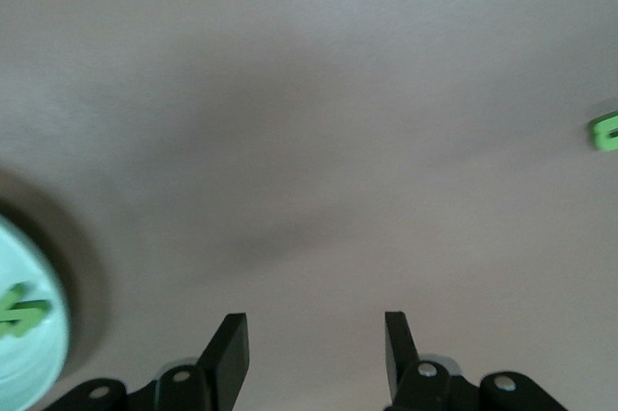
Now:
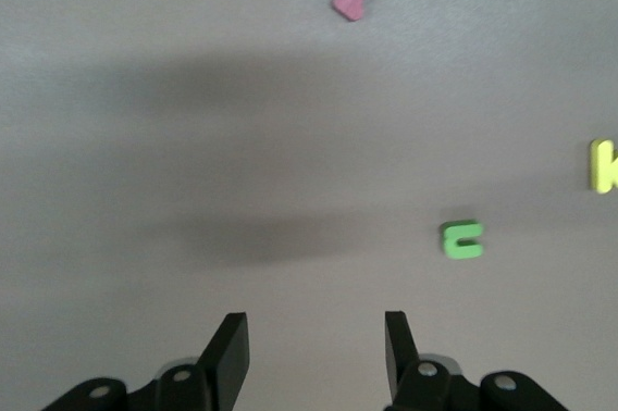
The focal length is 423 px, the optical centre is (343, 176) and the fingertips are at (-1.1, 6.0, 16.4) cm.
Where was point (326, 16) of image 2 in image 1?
out of view
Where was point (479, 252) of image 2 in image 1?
out of view
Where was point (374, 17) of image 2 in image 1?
out of view
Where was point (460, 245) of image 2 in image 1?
[611, 137]
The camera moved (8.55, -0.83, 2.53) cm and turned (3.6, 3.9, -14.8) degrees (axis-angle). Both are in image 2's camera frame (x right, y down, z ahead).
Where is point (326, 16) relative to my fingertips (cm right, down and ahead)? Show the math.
Match in image 1: out of view, so can't triangulate
Depth ~ 23.1 cm
Right of the camera = (x - centre x) * depth / focal length = (326 - 343) * 23.1 / 423 = -0.9 cm
Down from the camera = (y - centre y) * depth / focal length = (16 - 176) * 23.1 / 423 = -8.7 cm
Offset = (right, down, depth) - fingertips = (-0.9, -8.7, 23.1) - (-1.1, 6.0, 16.4) = (0.2, -14.7, 6.7) cm
Would closing now pinch that exact spot? no
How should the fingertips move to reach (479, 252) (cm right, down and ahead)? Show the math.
Match in image 1: out of view, so can't triangulate
Depth ~ 26.9 cm
Right of the camera = (x - centre x) * depth / focal length = (479 - 343) * 26.9 / 423 = 8.6 cm
Down from the camera = (y - centre y) * depth / focal length = (252 - 176) * 26.9 / 423 = 4.8 cm
Offset = (right, down, depth) - fingertips = (8.6, 4.8, 26.9) - (-1.1, 6.0, 16.4) = (9.7, -1.2, 10.5) cm
Would closing now pinch that exact spot? no
